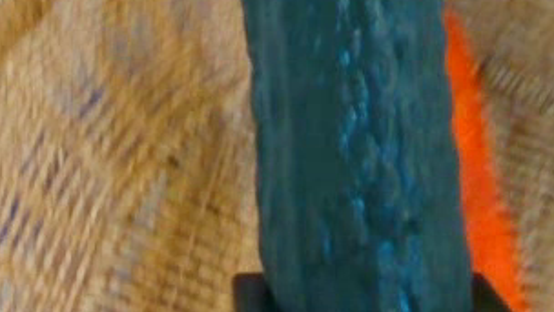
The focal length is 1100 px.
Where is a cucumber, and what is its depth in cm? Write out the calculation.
Location: (343, 75)
Edge pixels: (254, 112), (449, 93)
Size in pixels = √((449 - 254)² + (112 - 93)²) = 196 px
Real size ≈ 2.8 cm
Distance from the camera = focal length × real size / size in pixels = 1100 × 2.8 / 196 = 15.7 cm
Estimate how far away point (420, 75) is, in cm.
15.3
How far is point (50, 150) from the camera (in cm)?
33.5
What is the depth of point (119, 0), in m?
0.333
